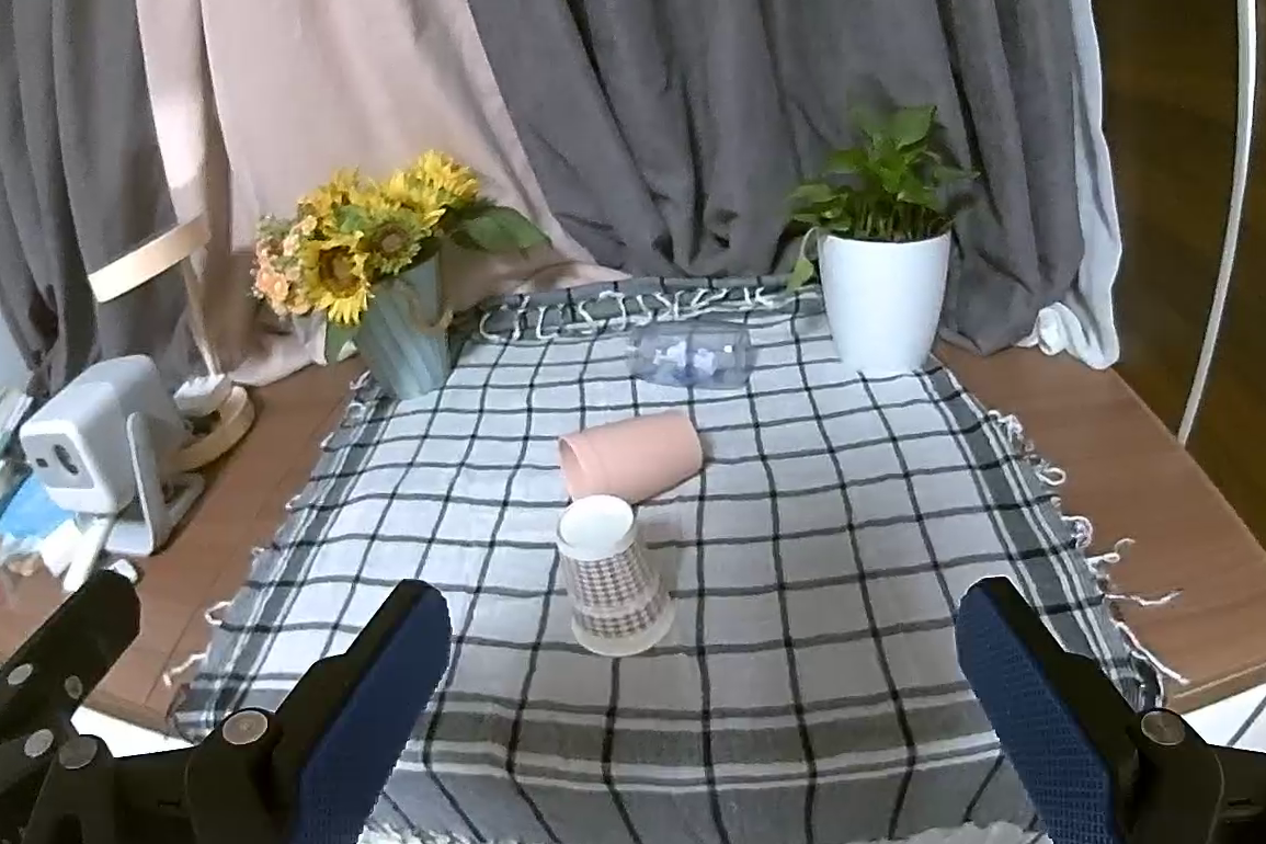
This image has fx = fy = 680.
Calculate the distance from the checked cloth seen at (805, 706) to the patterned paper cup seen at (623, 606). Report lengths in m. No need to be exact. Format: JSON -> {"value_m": 0.13}
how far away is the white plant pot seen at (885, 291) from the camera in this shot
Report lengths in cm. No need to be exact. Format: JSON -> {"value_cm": 63}
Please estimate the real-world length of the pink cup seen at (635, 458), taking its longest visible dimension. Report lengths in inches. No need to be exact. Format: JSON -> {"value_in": 5}
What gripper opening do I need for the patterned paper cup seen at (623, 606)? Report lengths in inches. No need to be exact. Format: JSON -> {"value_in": 2}
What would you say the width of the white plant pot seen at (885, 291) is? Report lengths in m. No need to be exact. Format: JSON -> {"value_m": 0.12}
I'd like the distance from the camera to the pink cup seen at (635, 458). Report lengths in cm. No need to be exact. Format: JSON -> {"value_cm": 53}
